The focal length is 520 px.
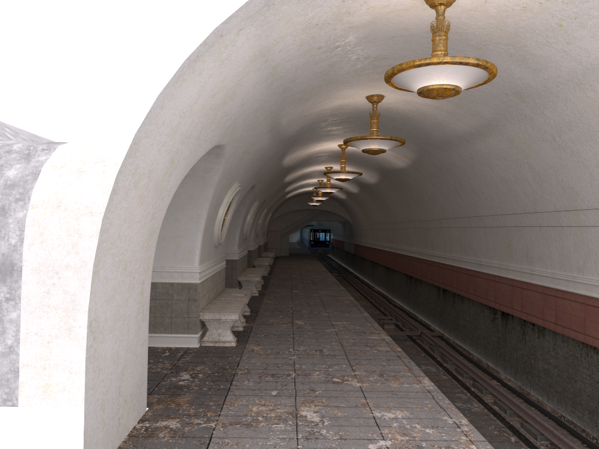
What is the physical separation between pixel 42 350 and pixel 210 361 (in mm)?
2419

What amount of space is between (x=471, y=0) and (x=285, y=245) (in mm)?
30392

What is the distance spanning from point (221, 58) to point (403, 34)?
253 centimetres

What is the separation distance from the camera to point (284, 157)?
12.4 meters

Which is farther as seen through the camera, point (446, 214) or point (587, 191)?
point (446, 214)

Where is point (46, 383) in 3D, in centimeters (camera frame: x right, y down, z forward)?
(-252, 159, 516)

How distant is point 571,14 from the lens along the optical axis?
15.2ft

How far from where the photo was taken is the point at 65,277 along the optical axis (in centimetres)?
518

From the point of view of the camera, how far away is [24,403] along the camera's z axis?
16.9 ft

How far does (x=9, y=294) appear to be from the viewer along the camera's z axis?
516 cm

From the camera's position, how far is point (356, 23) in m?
5.17

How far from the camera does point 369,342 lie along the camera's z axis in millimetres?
8420

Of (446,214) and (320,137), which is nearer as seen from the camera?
(320,137)

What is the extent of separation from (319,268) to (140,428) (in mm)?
19944

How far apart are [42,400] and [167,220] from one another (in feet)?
10.7

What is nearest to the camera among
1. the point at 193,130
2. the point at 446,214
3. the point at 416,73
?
the point at 416,73

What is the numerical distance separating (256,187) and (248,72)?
8.12 m

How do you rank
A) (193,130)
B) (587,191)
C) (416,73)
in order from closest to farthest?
(416,73) → (193,130) → (587,191)

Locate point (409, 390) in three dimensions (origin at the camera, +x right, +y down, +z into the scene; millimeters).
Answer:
(1261, 1904, 5935)

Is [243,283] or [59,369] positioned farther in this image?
[243,283]

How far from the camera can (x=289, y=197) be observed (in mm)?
29454

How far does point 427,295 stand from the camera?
1600 cm

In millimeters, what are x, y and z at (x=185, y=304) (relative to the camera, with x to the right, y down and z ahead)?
(-1726, 1211, 7870)
